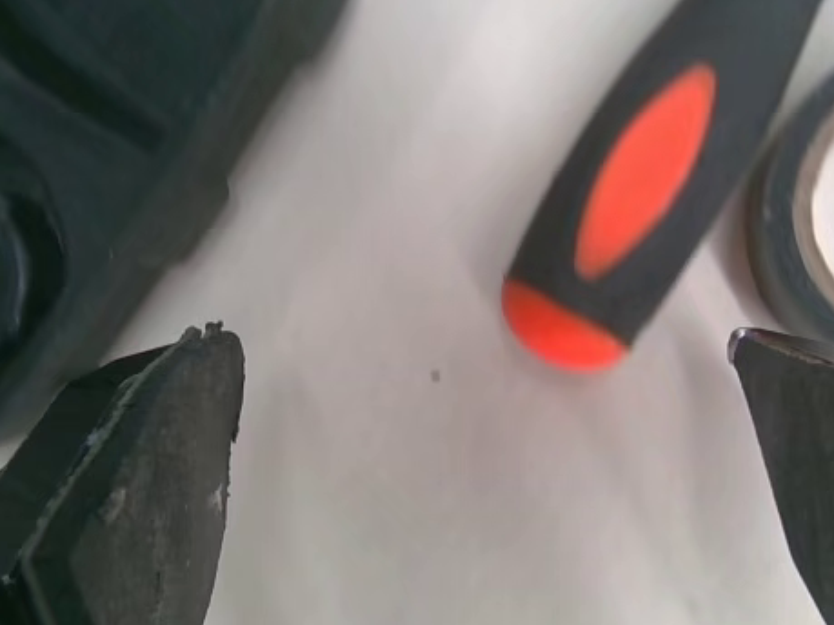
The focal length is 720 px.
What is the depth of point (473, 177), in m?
0.125
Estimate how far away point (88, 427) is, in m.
0.066
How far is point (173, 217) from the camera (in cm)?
11.8
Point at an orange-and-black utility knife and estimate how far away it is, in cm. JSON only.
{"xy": [673, 138], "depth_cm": 10.6}
